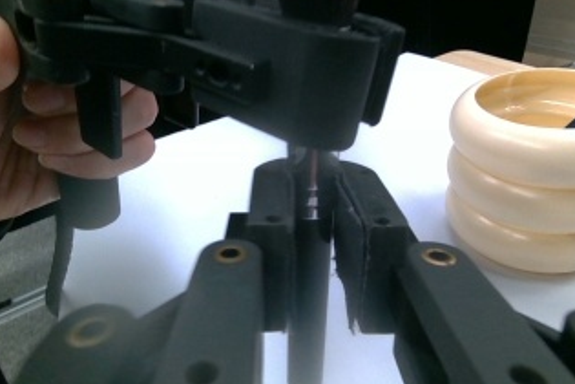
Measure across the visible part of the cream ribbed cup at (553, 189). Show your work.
True size ≈ 12.5 cm
Edge pixels: (550, 272), (559, 69)
Size in pixels = √((559 − 550)² + (272 − 69)²) = 203 px
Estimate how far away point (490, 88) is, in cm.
25.4
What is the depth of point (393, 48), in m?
0.082
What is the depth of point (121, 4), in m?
0.088
